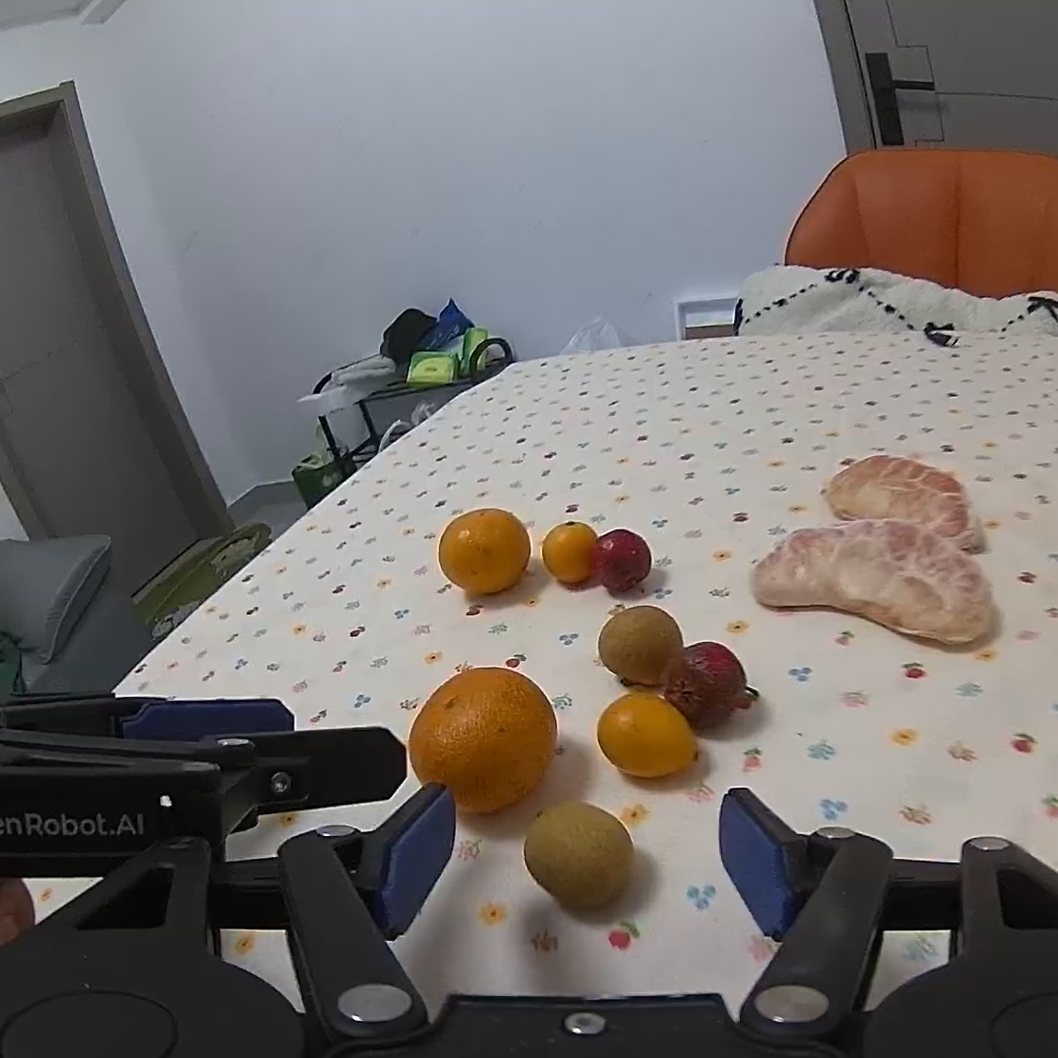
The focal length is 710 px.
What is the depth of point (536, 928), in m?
0.173
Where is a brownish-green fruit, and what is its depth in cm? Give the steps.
Location: (577, 848)
Edges: (538, 816), (622, 891)
Span in the image = sqrt((622 - 538)^2 + (891 - 816)^2) = 113 px
Physical span: about 2.8 cm
Distance from the camera = focal length * physical span / span in the image = 710 * 2.8 / 113 = 17.6 cm
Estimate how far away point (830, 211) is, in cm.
85.2
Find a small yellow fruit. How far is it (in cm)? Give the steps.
Location: (647, 737)
Edges: (611, 703), (678, 771)
Span in the image = sqrt((678 - 611)^2 + (771 - 703)^2) = 95 px
Physical span: about 2.7 cm
Distance from the camera = focal length * physical span / span in the image = 710 * 2.7 / 95 = 20.2 cm
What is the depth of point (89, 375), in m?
2.048
